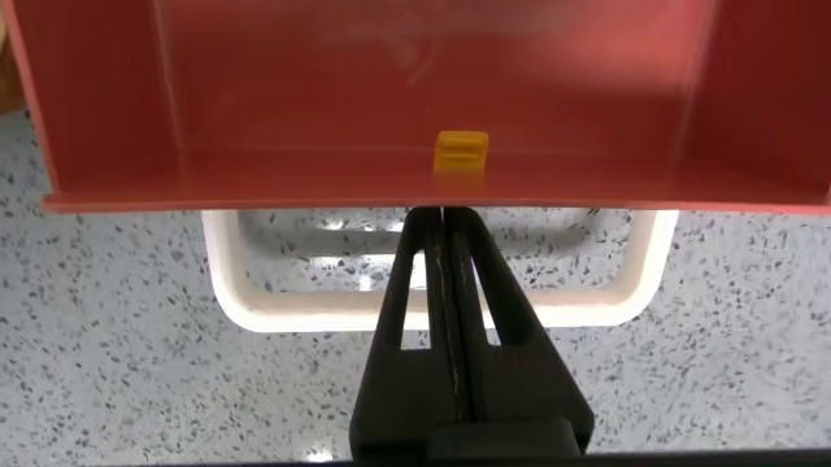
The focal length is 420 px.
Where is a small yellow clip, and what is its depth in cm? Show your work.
Pixel: (460, 144)
Opposite edges: (435, 151), (487, 151)
Size in pixels = 487 - 435 = 52 px
True size ≈ 1.6 cm
Depth = focal length * true size / size in pixels = 420 * 1.6 / 52 = 12.9 cm
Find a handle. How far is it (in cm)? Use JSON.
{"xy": [295, 311], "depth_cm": 16.9}
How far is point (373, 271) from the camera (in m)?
0.176
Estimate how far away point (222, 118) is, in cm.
14.2
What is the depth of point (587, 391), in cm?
20.7
